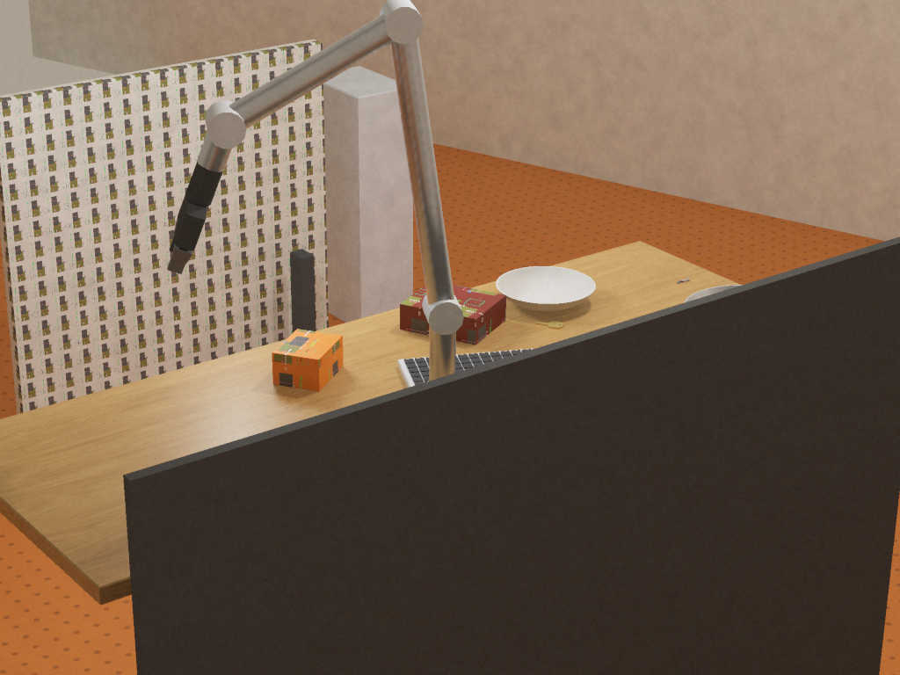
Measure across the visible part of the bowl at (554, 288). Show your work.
Physical size ~ 18.1 cm
Endpoints: (497, 288), (594, 288)
Size in pixels = 594 - 497 = 97 px
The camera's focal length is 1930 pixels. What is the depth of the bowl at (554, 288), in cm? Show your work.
Distance = focal length * physical size / size in pixels = 1930 * 18.1 / 97 = 360.1 cm
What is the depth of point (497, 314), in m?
3.50
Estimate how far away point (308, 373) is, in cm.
324.9
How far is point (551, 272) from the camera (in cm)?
368.3
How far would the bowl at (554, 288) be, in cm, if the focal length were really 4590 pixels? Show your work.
Distance = focal length * physical size / size in pixels = 4590 * 18.1 / 97 = 856.5 cm
